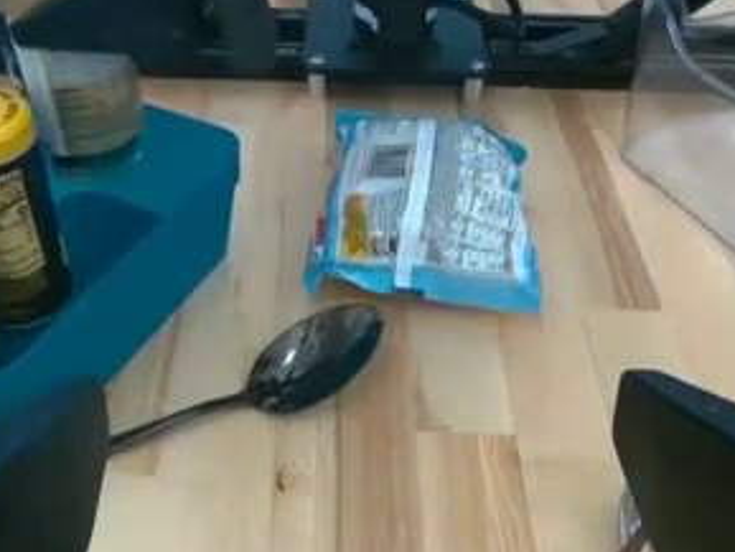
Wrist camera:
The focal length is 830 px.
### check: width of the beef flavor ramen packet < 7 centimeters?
no

